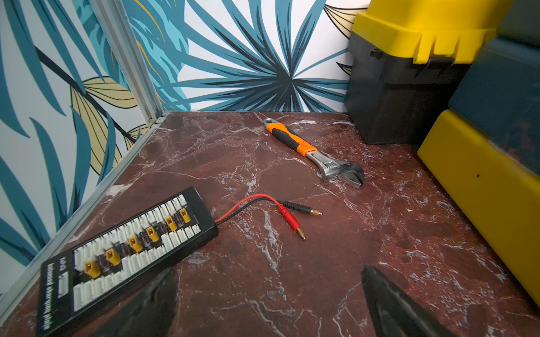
**Tell me whether the jaws would still fall short of the black connector board near (x=100, y=270) once pushed 20 mm along their axis. Reply YES or NO.**
YES

**The gripper needs to line up with the black connector board near (x=100, y=270); what side-to-side move does that take?**
With respect to the gripper tips, the lateral displacement of the black connector board near (x=100, y=270) is 152 mm left.

